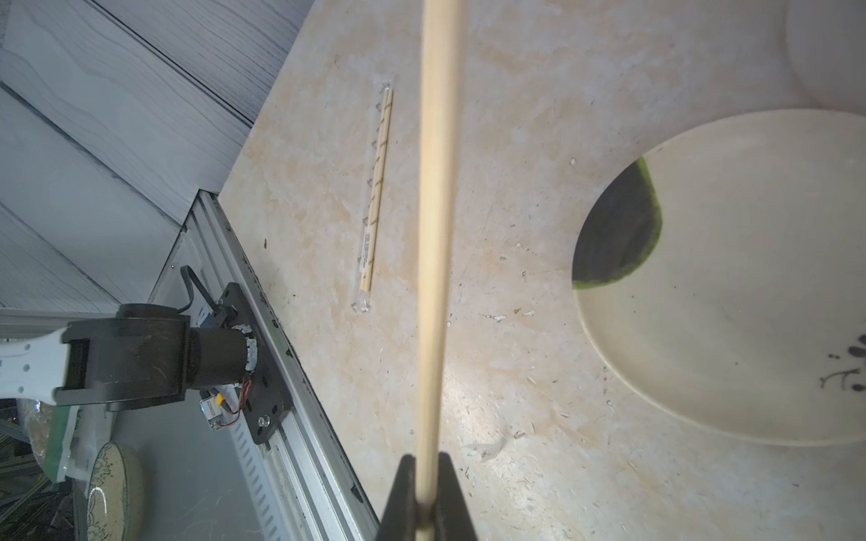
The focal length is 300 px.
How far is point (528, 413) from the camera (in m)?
0.207
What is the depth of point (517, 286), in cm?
22.0
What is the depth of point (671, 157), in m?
0.174
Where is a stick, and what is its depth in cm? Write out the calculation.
Pixel: (368, 250)
Edges: (363, 291), (388, 86)
Apparent size = √((388 - 363)² + (291 - 86)²) = 207 px
Actual size ≈ 19.7 cm
Distance from the camera = focal length · actual size / apparent size = 300 · 19.7 / 207 = 28.6 cm
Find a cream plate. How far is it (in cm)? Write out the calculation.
Pixel: (720, 267)
Edges: (719, 121), (719, 430)
Apparent size = 430 - 121 = 309 px
Actual size ≈ 15.1 cm
Distance from the camera = focal length · actual size / apparent size = 300 · 15.1 / 309 = 14.7 cm
